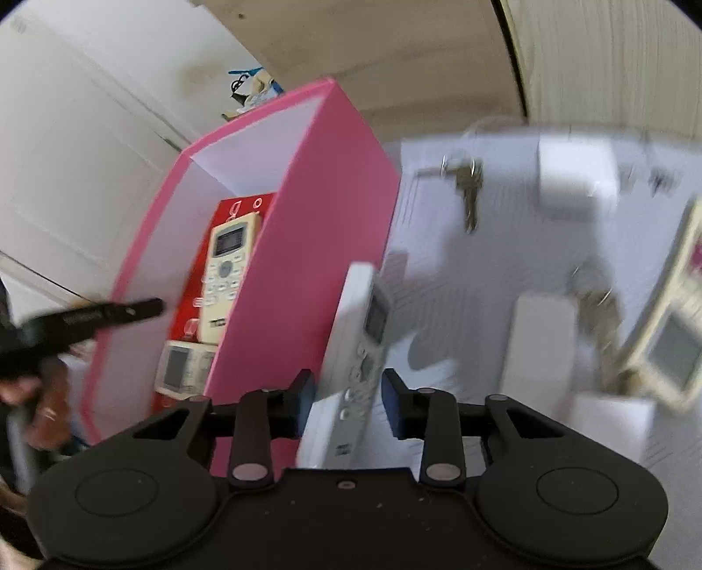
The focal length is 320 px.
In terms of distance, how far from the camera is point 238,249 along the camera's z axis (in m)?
0.28

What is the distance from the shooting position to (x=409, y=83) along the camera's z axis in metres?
0.48

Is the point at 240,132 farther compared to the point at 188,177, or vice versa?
the point at 188,177

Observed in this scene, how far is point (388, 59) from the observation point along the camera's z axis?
0.44m

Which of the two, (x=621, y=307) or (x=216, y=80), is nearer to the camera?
(x=621, y=307)

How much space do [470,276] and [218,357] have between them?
153mm

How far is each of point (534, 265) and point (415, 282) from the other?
3.11 inches

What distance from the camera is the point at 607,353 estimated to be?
0.13m

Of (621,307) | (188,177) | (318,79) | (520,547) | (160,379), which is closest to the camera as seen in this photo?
(520,547)

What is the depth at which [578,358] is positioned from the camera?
0.14 meters

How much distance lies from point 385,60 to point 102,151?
44.63 inches

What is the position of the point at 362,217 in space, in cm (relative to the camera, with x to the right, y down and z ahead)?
(1.1, -6.0, 21.3)

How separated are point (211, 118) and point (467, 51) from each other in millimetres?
1160

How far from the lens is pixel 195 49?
789 millimetres

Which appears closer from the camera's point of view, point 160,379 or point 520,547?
point 520,547

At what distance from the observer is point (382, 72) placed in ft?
1.54

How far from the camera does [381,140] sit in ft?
2.11

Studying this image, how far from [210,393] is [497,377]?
0.477 ft

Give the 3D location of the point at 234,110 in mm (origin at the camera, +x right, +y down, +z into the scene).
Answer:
(-366, -642, 880)

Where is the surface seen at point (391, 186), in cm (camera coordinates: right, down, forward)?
(3.6, -9.6, 24.5)

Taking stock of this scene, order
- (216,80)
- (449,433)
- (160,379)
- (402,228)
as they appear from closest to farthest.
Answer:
(449,433), (402,228), (160,379), (216,80)

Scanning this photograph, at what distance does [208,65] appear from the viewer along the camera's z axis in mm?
861

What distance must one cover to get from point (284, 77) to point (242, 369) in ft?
2.07
